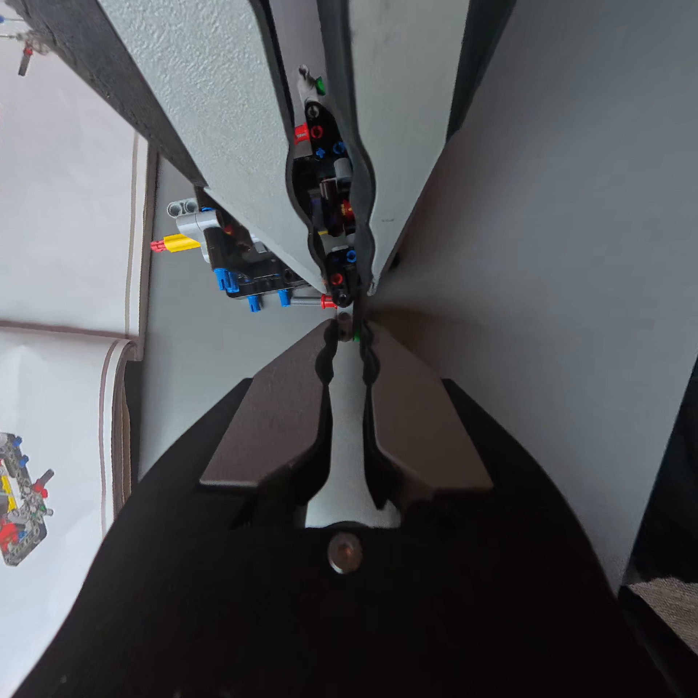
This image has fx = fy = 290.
Q1. I want the depth gap: how far behind the surface at column 422, row 455 is the surface at column 189, row 376? I need it in inches. Leave out the unit.
A1. 3.4

Q2. I want the depth gap: how far behind the surface at column 505, row 90 is the surface at column 694, row 376? I need it in inches. Leave out the unit.
A2. 1.3

Q3. What is the distance between the camera and the surface at column 450, row 199? I need it in inches. Leave out the unit.
A3. 6.0

